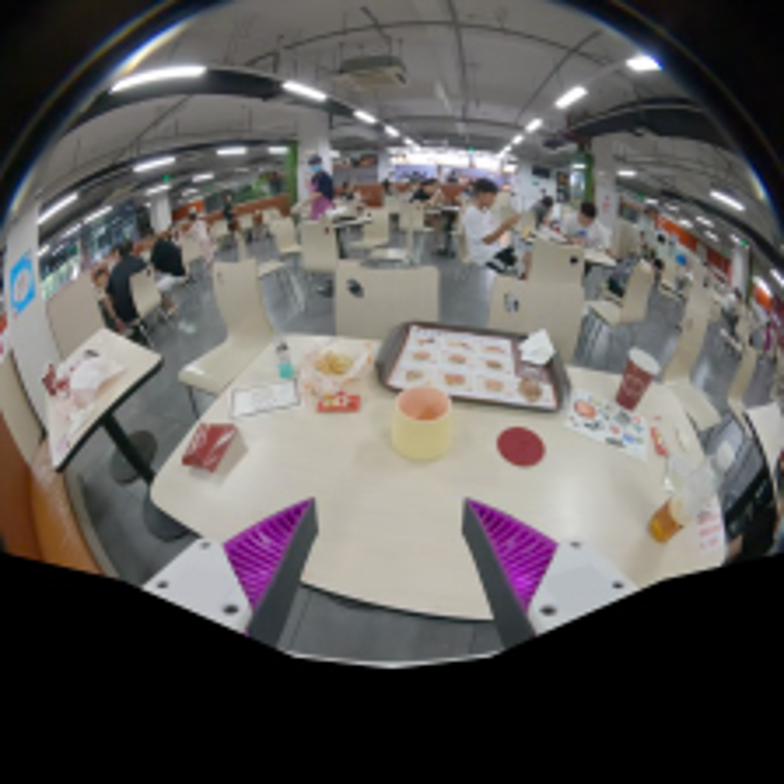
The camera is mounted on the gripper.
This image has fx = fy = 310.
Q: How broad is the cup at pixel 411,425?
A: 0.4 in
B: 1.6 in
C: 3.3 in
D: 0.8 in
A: C
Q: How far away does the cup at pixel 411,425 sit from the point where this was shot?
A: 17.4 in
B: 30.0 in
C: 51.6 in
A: A
